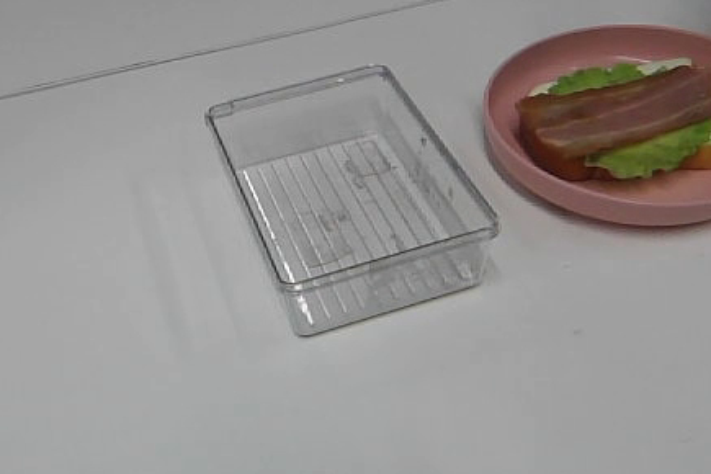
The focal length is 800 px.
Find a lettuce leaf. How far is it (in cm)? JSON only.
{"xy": [594, 76], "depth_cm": 58.4}
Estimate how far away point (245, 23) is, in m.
0.72
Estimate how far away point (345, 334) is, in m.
0.48
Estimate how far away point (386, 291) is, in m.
0.47
